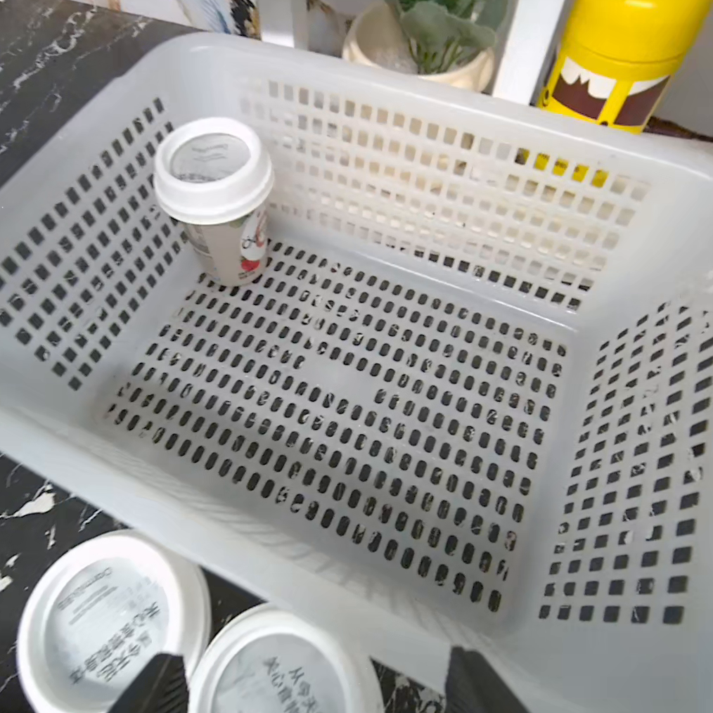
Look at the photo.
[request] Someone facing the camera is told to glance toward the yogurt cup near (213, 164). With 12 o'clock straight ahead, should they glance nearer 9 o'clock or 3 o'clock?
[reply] 3 o'clock
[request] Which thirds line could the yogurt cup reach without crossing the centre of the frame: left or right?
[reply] left
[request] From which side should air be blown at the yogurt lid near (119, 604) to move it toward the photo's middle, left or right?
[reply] left
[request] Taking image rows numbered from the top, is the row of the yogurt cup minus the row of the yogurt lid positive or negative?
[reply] negative
